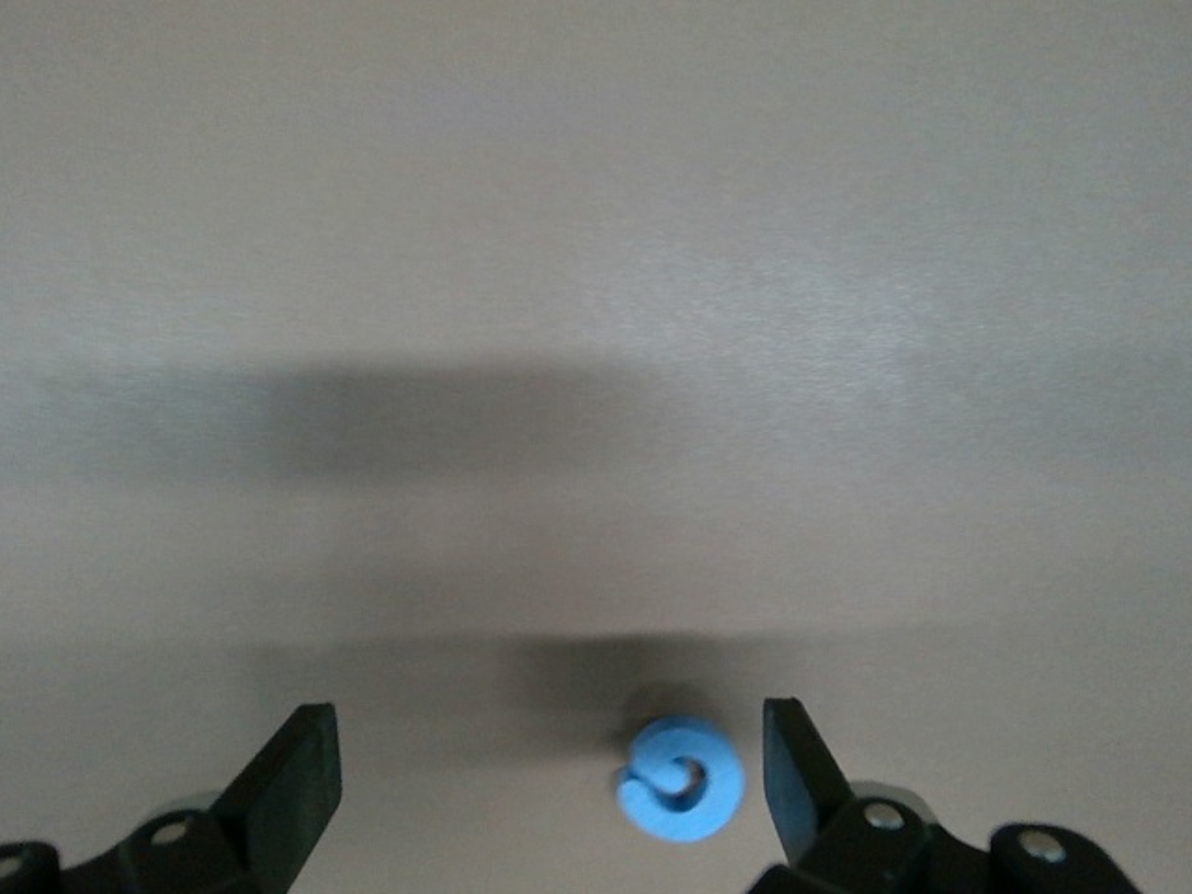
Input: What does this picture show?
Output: A small, round blue piece shaped like a curled letter lies on a plain greyish surface between two black gripper fingers.
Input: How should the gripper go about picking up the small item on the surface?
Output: Center the open fingers around it first, then close them gently on its outer edges.
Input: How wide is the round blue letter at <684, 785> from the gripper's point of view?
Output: 3.3 centimeters
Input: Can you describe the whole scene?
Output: The view looks onto a plain, greyish surface with soft shadows and a faint shine toward the right. Two black gripper fingers reach in from the bottom corners, and a small blue curled piece lies between them, nearer the right finger.
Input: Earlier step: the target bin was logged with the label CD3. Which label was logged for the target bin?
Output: Label CD3
